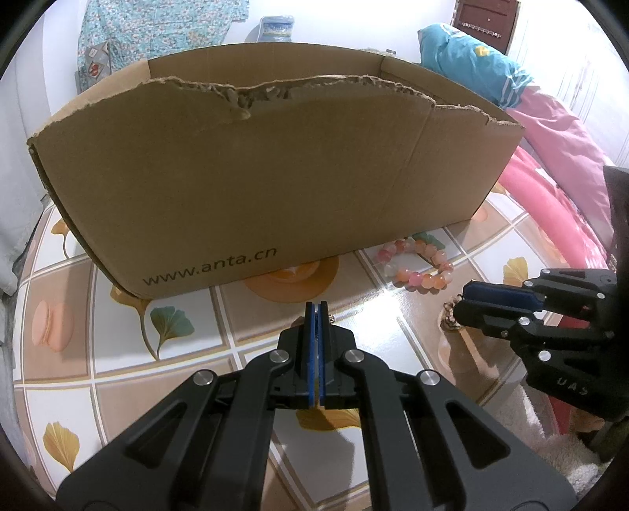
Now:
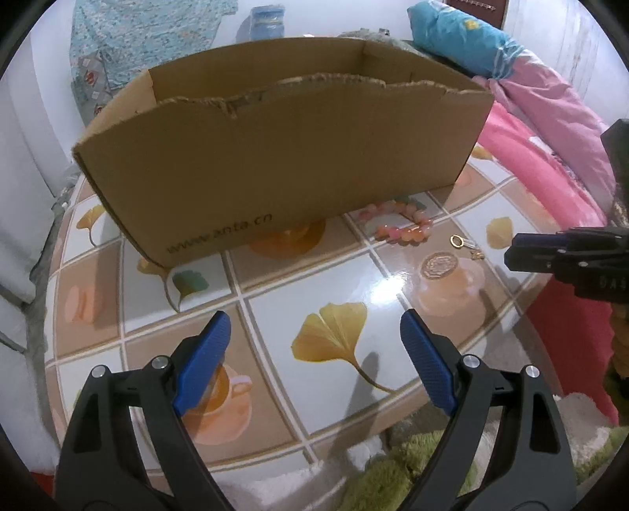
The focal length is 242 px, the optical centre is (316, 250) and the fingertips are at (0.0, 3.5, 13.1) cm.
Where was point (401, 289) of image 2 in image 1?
[420, 345]
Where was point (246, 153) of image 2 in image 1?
[259, 169]
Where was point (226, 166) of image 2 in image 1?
[229, 184]
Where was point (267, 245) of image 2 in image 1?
[268, 284]
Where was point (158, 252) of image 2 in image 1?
[132, 282]
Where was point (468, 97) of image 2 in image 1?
[504, 128]
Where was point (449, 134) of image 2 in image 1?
[480, 167]
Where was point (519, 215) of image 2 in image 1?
[533, 255]
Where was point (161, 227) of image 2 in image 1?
[137, 254]
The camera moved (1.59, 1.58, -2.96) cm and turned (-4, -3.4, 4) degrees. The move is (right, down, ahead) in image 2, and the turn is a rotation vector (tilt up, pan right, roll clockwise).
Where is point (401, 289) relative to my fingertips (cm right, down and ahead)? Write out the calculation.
In image 1: (420, 345)
Lens distortion: too large to triangulate
Depth by eye ≈ 15.6 cm
Right of the camera ≈ 5.8 cm
Down from the camera ≈ 2.7 cm
Offset = (right, down, depth) - fingertips = (5.8, 2.7, 15.6) - (0.0, 3.5, 13.1) = (5.8, -0.8, 2.5) cm
Between the fingers? no
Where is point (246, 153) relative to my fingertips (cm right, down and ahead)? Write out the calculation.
In image 1: (259, 169)
Lens distortion: too large to triangulate
Depth by eye ≈ 11.1 cm
Right of the camera ≈ -3.5 cm
Down from the camera ≈ -4.9 cm
Offset = (right, down, depth) - fingertips = (-3.5, -4.9, 11.1) - (0.0, 3.5, 13.1) = (-3.5, -8.4, -2.0) cm
Between the fingers? no
